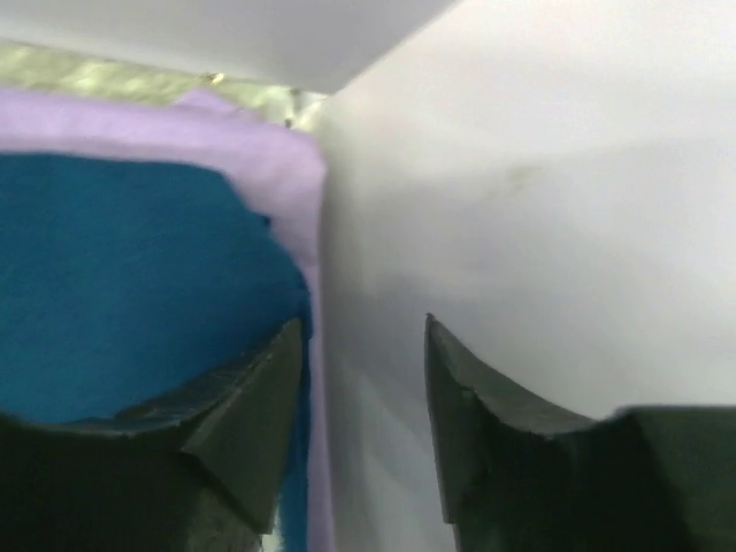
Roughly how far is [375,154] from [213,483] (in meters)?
0.15

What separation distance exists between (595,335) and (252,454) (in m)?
0.09

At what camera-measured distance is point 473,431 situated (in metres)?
0.07

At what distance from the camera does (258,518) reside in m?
0.10

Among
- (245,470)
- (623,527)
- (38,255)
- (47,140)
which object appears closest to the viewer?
(623,527)

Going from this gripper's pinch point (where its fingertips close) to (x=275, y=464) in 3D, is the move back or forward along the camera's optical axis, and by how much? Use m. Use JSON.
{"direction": "back", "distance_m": 0.037}

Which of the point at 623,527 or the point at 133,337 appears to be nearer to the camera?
the point at 623,527

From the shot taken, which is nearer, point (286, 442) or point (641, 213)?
point (641, 213)

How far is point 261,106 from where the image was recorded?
0.19m

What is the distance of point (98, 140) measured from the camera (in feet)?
0.47

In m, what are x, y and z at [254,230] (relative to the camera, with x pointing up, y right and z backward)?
(0.013, -0.037, -0.138)

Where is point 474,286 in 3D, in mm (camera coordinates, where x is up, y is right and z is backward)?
(-4, 32, -149)

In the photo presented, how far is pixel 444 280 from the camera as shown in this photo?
160mm

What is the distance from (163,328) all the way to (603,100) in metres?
0.13

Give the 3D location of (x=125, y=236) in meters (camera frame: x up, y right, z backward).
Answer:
(0.010, -0.067, -0.119)

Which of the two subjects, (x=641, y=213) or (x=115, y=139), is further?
(x=115, y=139)

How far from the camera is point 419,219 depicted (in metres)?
0.17

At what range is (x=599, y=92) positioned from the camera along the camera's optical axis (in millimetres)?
111

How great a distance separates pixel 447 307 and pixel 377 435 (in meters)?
0.07

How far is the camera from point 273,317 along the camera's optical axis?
13.9 centimetres

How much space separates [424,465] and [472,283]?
0.07 metres

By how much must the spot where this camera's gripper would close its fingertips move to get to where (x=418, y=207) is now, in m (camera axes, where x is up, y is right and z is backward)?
(0.043, 0.021, -0.021)

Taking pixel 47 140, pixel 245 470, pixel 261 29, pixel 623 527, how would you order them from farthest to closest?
pixel 261 29
pixel 47 140
pixel 245 470
pixel 623 527

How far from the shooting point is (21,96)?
0.13 metres

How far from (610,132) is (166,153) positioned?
0.14 m

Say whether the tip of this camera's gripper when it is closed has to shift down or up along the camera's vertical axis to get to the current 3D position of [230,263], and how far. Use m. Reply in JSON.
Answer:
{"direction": "up", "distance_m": 0.021}

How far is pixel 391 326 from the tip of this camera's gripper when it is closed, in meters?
0.04
